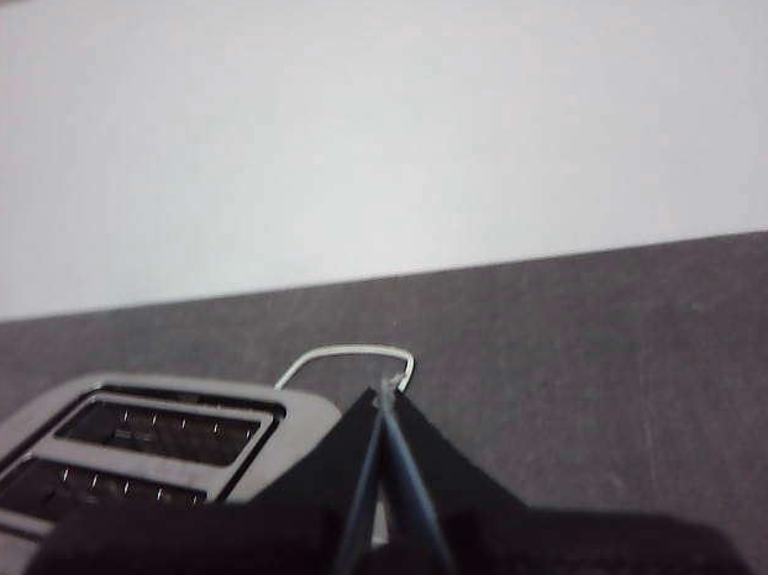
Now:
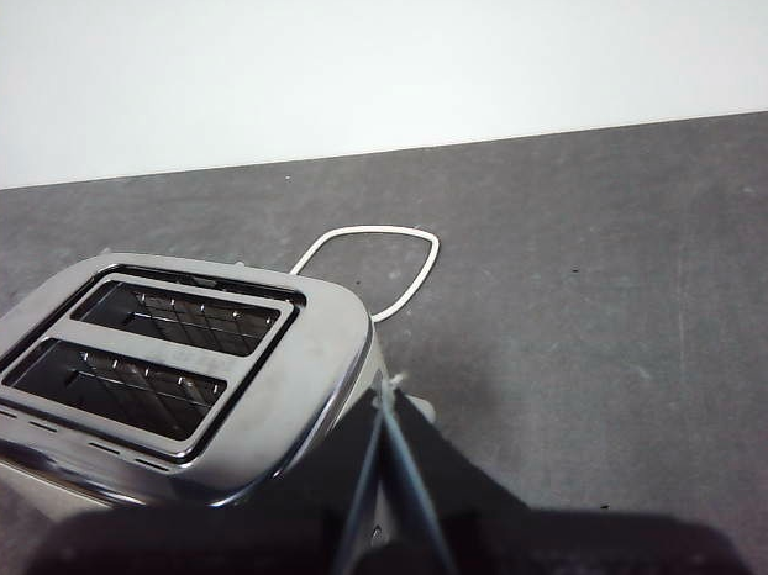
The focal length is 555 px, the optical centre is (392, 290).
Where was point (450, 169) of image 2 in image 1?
[422, 293]
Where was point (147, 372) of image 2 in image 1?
[126, 488]
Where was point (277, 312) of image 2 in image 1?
[256, 425]
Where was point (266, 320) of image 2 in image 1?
[245, 432]
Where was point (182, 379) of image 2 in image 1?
[161, 494]
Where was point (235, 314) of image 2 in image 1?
[215, 428]
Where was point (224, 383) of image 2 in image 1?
[203, 494]
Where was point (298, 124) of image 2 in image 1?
[279, 255]
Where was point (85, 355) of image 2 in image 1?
[64, 475]
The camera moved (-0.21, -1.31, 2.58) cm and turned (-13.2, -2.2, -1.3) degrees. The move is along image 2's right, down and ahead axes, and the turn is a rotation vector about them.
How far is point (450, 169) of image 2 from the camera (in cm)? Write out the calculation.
Same point in image 1: (422, 293)
Lens distortion: small
Corrected for the turn = (422, 293) rotated by (13.2, 2.2, 1.3) degrees = (446, 164)
Parallax in y = 164 - 169 = -5 px, too small to triangulate
Depth: about 74.1 cm
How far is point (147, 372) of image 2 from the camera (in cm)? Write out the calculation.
Same point in image 1: (126, 488)
Lens distortion: small
Corrected for the turn = (126, 488) rotated by (13.2, 2.2, 1.3) degrees = (162, 345)
Parallax in y = 345 - 372 = -27 px
Pixels from centre = 345 - 290 = 55 px
Depth = (focal length * move down - pixels from centre * move ahead) / parallax = (555 * (-1.31) - 55 * 2.58) / (-27) = (-727.05 - 141.9) / (-27) = -868.95 / (-27) = 32.2 cm
